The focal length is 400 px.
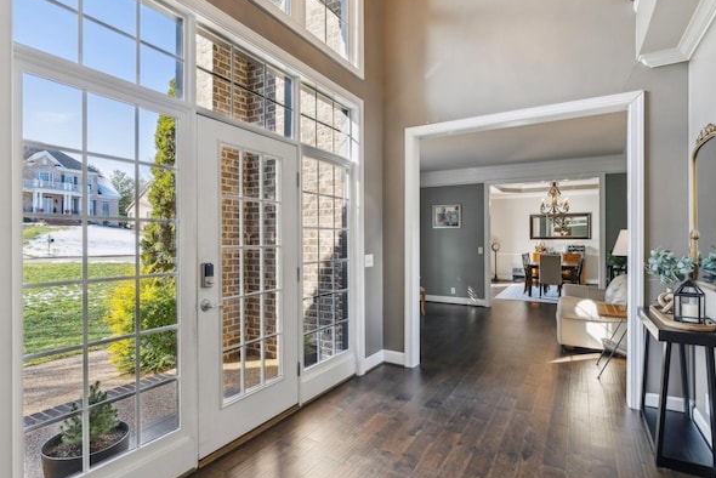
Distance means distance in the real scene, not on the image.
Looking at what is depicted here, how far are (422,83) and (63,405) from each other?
365 cm

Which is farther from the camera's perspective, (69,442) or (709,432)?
(709,432)

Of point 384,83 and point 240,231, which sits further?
point 384,83

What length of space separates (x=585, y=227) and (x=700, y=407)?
31.7 feet

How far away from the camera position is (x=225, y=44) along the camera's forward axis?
242 centimetres

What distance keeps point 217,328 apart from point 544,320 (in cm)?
541

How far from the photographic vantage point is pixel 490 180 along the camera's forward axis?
25.3 ft

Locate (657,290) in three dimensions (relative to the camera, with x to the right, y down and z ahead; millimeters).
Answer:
(2196, 380, 2967)

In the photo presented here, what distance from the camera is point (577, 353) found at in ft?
14.5

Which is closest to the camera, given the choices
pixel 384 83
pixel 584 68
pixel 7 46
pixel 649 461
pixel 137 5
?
pixel 7 46

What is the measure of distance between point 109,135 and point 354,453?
7.01 feet

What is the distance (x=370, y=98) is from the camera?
3869mm

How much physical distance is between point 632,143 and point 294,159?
99.0 inches

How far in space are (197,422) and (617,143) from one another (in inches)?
256

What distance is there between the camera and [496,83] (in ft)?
11.5

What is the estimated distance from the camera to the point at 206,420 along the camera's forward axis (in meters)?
2.23

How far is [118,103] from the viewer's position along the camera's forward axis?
1841 mm

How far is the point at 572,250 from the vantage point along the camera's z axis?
11.1 metres

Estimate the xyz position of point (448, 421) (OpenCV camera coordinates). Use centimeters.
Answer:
(63, 127, 276)

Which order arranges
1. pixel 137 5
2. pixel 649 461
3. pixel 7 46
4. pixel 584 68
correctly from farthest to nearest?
pixel 584 68, pixel 649 461, pixel 137 5, pixel 7 46

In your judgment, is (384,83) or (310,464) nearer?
(310,464)

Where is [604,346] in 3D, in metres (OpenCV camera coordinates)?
(2.63, 1.15, 4.28)

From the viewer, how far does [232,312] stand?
2450 millimetres
